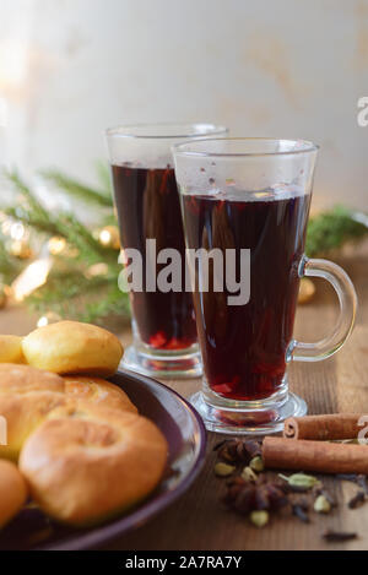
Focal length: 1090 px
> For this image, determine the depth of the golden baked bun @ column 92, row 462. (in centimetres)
approx. 44.7 cm
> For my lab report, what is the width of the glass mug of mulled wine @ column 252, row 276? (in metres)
approx. 0.077 m
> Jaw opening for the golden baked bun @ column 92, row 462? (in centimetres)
approx. 6.0 cm
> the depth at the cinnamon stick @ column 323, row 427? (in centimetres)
approx. 54.3 cm
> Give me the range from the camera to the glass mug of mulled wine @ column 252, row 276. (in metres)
approx. 0.549 m
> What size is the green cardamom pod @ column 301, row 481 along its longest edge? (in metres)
approx. 0.019 m
